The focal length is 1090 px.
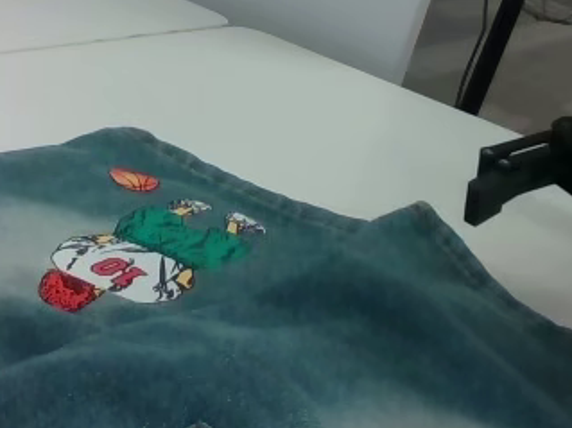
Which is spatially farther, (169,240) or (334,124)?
(334,124)

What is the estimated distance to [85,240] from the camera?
0.510m

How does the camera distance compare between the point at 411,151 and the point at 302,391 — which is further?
the point at 411,151

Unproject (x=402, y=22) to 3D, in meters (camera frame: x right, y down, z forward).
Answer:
(0.110, -0.181, 1.029)

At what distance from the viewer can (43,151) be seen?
1.943 ft

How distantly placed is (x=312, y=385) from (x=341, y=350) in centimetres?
4.0

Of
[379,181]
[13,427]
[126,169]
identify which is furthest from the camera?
[379,181]

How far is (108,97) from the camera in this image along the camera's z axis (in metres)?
0.729

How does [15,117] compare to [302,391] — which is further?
[15,117]

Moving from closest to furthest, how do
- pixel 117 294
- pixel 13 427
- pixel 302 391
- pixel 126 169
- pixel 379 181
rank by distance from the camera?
pixel 13 427 < pixel 302 391 < pixel 117 294 < pixel 126 169 < pixel 379 181

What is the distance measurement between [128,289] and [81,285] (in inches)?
0.97

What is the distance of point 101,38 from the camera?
0.857 meters

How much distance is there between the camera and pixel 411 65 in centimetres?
108.7

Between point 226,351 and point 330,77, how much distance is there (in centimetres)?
57.6

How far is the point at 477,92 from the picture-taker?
76.14 inches

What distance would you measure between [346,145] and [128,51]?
0.196m

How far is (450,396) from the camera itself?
0.451m

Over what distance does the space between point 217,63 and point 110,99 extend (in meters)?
0.179

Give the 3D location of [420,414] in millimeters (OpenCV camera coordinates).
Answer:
(51, 77, 431)

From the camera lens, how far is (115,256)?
50.4cm

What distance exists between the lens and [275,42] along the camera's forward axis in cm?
100.7

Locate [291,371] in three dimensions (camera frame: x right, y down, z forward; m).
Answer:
(0.002, 0.059, 0.411)

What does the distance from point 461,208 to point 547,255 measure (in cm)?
6.7
